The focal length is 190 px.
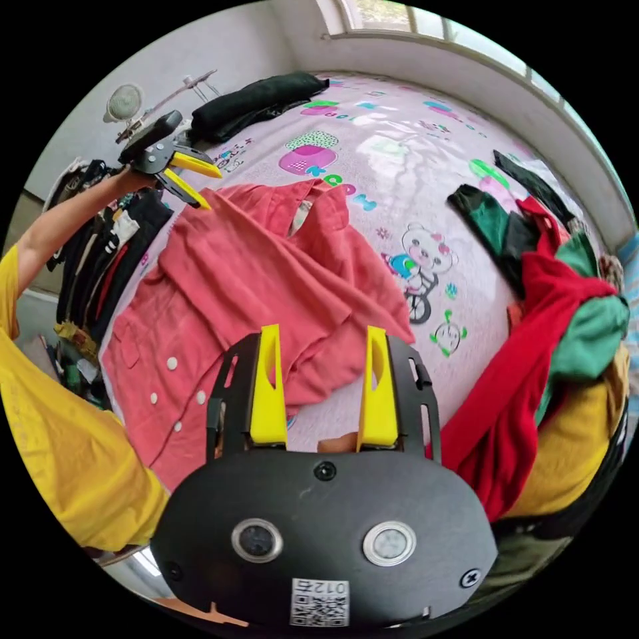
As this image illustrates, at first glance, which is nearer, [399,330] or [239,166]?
[399,330]

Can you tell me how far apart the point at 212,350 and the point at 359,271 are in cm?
28.5

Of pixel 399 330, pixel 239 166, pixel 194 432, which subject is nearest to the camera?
pixel 399 330

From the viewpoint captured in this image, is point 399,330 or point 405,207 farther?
point 405,207

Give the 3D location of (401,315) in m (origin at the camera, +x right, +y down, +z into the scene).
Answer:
(0.115, -0.014, 0.243)

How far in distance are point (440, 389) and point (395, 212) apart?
0.331m

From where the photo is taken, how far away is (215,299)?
0.306 metres

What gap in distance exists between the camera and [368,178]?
33.5 centimetres

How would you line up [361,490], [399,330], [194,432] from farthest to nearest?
[194,432] → [399,330] → [361,490]

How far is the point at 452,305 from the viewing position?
0.267 metres

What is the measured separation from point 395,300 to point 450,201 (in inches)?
11.95

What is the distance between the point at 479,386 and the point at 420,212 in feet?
1.076

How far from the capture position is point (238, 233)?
1.046 feet

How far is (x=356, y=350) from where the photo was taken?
9.45 inches

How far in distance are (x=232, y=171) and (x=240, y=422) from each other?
65.7cm

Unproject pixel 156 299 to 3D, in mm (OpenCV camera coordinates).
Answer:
(-408, -64, 365)

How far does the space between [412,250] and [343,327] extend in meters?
0.193

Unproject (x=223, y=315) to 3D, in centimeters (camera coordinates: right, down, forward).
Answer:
(-16.1, -1.7, 29.5)

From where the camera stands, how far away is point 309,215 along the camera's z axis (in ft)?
0.896

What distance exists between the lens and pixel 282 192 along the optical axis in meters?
0.322

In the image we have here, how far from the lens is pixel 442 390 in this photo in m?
0.249

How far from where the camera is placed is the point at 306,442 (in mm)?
271

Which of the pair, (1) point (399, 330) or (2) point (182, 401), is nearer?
(1) point (399, 330)
